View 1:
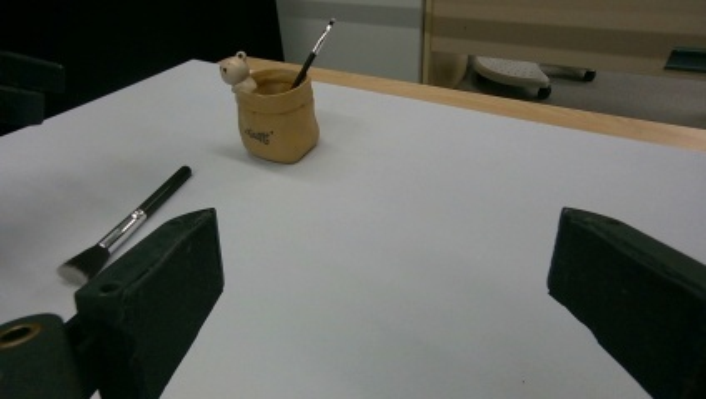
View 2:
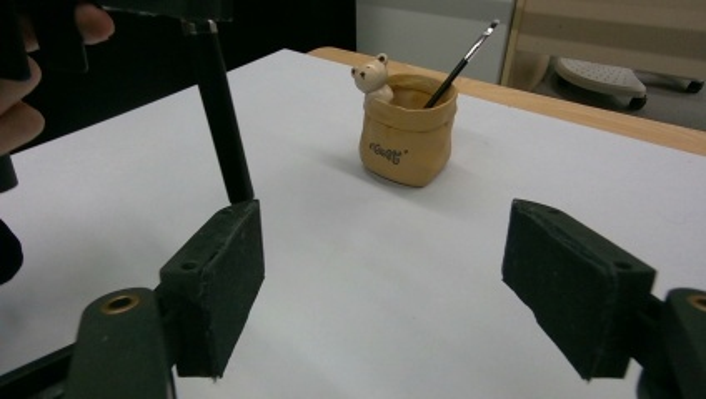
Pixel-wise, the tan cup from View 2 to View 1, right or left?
left
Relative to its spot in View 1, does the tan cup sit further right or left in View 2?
right
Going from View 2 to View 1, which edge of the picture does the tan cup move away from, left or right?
right
